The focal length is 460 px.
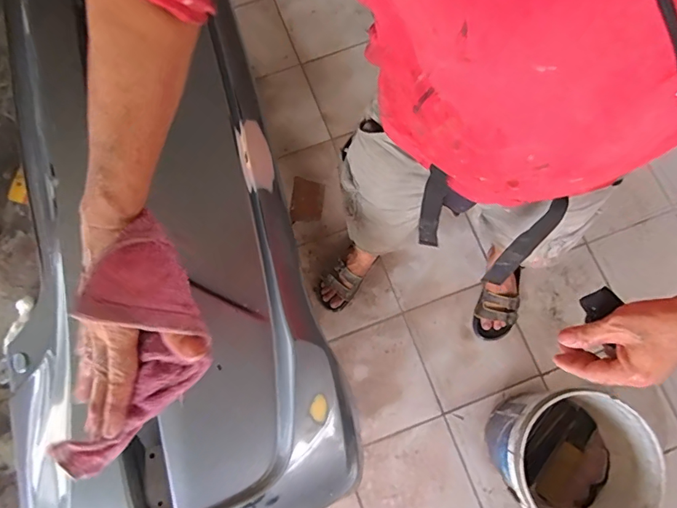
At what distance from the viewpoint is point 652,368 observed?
0.443 metres

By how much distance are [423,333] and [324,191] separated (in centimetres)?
51.9

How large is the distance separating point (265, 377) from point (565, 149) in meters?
0.563

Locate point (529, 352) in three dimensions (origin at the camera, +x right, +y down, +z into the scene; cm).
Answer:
(53.8, 27.8, 130.8)

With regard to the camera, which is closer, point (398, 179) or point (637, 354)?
point (637, 354)

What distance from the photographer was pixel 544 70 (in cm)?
29.7

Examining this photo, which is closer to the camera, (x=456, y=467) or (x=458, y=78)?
(x=458, y=78)

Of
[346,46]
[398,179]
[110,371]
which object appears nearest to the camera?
[110,371]

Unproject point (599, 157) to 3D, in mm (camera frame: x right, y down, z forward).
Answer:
(200, -74, 356)

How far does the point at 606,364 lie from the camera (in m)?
0.480

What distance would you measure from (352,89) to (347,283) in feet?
2.123

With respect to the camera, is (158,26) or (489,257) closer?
(158,26)

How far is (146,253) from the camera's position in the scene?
381 mm

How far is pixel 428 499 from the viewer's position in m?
1.229

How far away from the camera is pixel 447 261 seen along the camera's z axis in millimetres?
1364

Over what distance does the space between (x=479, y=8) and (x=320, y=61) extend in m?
1.382

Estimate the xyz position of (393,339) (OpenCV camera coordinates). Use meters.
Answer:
(0.157, 0.246, 1.332)

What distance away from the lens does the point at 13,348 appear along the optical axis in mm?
718

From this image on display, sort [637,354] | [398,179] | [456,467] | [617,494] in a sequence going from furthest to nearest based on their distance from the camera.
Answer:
[456,467] → [617,494] → [398,179] → [637,354]

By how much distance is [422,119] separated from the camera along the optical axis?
43.0cm

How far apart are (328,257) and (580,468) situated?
0.826 meters

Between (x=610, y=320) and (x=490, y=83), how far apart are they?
0.285 meters

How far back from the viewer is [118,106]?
0.365m
